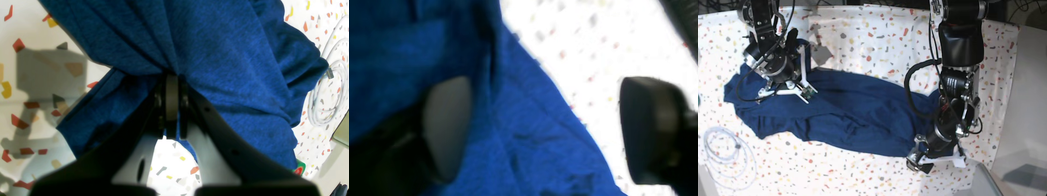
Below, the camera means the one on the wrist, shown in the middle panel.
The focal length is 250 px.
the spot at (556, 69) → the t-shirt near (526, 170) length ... 9.4 centimetres
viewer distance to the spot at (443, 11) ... 16.6 centimetres
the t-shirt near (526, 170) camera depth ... 21.6 centimetres
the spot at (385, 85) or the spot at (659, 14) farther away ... the spot at (659, 14)
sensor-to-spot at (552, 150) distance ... 23.4 centimetres
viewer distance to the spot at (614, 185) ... 29.8 centimetres
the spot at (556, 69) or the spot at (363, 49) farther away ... the spot at (556, 69)
